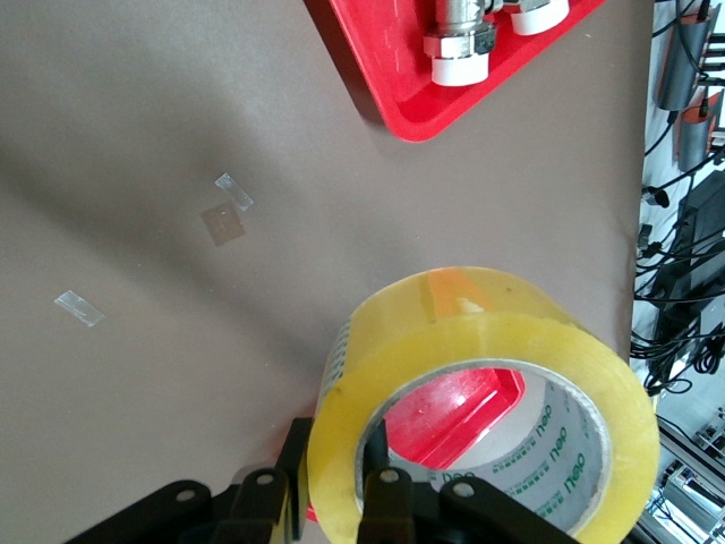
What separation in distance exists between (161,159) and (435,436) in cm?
54.8

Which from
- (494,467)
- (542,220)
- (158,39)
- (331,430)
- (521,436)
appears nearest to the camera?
(331,430)

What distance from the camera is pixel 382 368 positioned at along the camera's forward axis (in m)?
0.123

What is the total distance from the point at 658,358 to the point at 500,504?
1076 millimetres

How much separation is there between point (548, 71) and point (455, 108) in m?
0.136

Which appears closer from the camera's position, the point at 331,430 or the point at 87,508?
the point at 331,430

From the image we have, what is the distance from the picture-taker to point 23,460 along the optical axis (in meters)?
0.339

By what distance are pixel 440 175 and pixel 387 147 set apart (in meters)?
0.068

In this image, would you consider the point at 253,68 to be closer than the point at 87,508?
Yes

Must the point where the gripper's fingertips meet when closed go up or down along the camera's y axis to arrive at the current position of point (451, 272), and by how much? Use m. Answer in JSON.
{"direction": "up", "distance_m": 0.064}

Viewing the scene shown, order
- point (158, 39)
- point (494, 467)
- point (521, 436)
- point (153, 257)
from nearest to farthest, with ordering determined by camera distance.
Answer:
1. point (494, 467)
2. point (158, 39)
3. point (153, 257)
4. point (521, 436)

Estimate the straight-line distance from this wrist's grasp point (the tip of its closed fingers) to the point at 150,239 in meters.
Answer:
0.214

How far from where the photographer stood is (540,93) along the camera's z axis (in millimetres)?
417

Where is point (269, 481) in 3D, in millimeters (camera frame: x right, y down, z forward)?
(-26, 54, 116)

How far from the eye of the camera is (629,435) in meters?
0.128

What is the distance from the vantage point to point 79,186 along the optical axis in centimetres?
26.4

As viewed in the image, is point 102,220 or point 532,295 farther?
point 102,220

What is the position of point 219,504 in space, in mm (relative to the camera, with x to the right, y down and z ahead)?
(-39, 60, 114)

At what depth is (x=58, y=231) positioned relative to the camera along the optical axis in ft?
0.889

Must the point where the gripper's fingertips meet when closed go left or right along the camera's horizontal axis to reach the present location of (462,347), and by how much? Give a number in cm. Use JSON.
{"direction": "right", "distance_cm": 3.7}

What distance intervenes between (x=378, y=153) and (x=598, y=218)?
0.381 metres

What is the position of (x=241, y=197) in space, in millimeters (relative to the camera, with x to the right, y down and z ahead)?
(-91, -58, 320)

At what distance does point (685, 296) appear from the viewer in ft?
2.766

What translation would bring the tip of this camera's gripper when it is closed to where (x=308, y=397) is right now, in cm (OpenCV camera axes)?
(-5.1, 6.7, 30.8)

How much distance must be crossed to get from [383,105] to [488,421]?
533 millimetres

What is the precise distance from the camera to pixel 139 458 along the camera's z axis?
0.397 metres

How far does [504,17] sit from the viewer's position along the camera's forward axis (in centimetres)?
34.2
